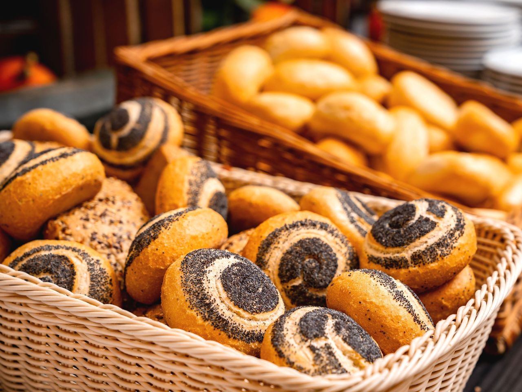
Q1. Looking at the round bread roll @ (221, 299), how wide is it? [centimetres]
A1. Somewhere near 9.4 centimetres.

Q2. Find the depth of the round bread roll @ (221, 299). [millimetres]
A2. Close to 615 millimetres.

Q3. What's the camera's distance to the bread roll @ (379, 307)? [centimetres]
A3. Roughly 62.0 centimetres from the viewpoint.

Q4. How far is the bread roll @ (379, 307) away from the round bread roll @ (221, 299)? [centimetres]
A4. approx 12.8 centimetres

